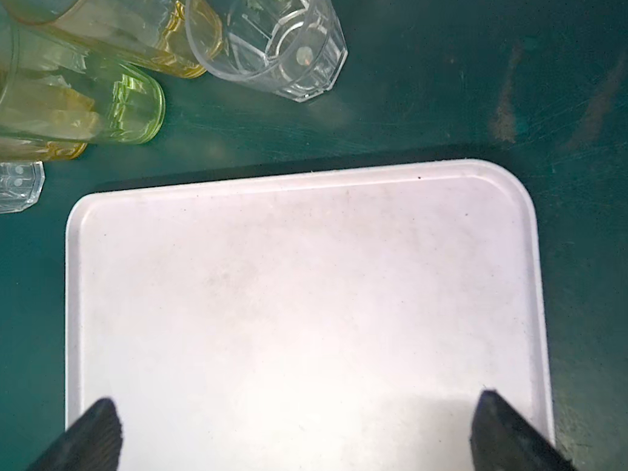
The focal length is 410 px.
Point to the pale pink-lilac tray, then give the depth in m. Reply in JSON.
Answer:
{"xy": [300, 303], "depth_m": 0.302}

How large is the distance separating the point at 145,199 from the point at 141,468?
0.697ft

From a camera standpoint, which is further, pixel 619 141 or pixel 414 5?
pixel 414 5

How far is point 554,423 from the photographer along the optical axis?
25.4cm

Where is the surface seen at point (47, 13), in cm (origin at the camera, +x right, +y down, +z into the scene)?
(-14.6, -11.3, 20.2)

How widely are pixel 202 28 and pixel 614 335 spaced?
0.283 metres

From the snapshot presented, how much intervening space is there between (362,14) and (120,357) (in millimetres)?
332

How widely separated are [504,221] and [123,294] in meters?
0.307

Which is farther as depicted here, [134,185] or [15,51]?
[134,185]

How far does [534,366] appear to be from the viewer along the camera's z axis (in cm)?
25.2

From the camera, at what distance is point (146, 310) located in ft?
1.155

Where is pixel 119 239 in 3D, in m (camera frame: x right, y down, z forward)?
(-0.177, 0.002, 0.361)

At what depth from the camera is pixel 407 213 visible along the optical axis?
10.73 inches

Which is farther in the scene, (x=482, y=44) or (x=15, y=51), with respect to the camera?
(x=482, y=44)

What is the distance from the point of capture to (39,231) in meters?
0.402

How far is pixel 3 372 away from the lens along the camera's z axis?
426 millimetres

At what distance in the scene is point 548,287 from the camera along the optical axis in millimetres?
250

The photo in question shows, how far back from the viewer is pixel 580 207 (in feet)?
0.796
